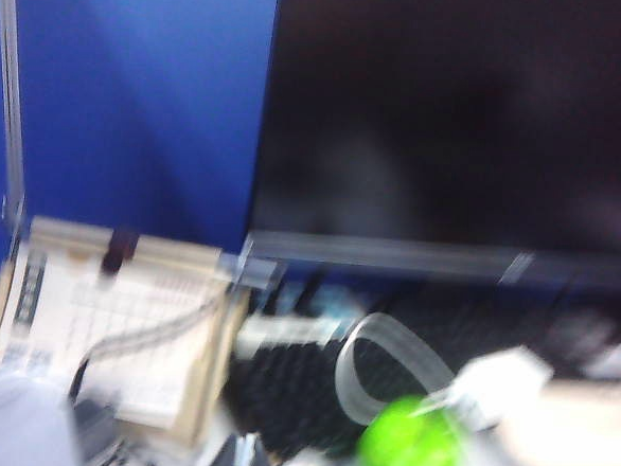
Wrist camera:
What direction, left or right, puts the gripper in line with the green apple? right
In the approach direction, what's the distance between the fingertips and the green apple? [centimeters] 18.0 centimeters
in gripper frame, up/down to the green apple? [centimeters] 23.1 centimeters down
